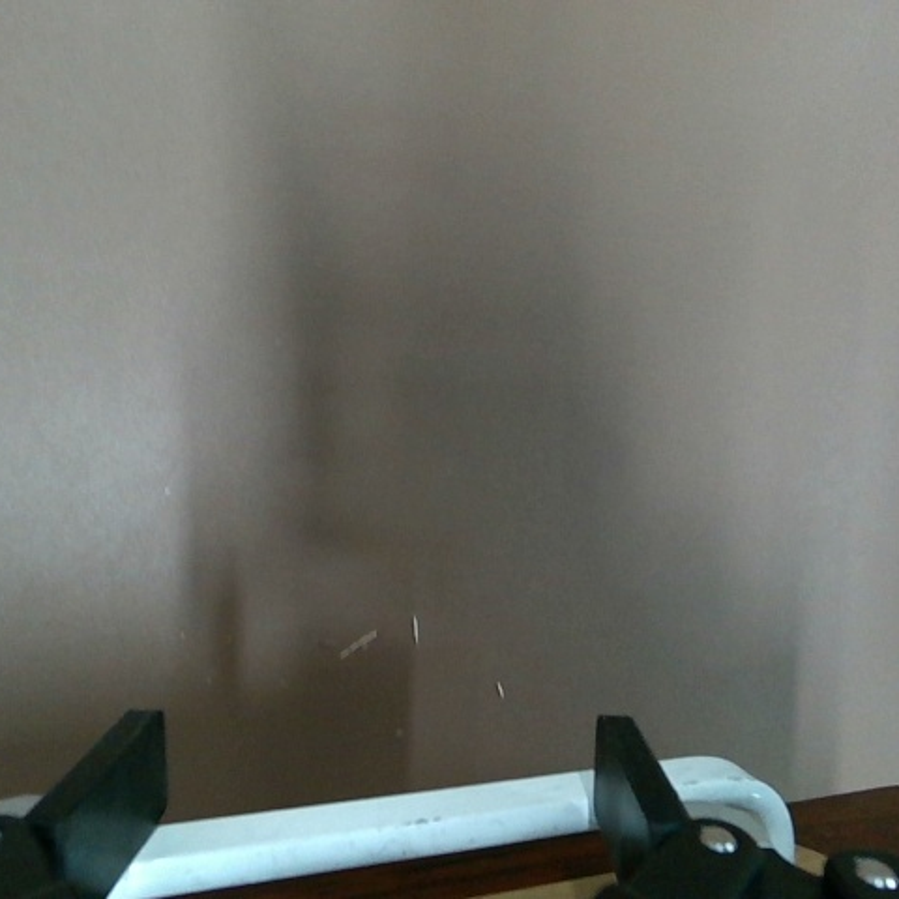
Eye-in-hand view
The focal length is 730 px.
To land the fingertips on the white bar handle seen at x=442, y=825, translate the gripper 1.3 cm to the right, 1.7 cm down and 0.9 cm back.
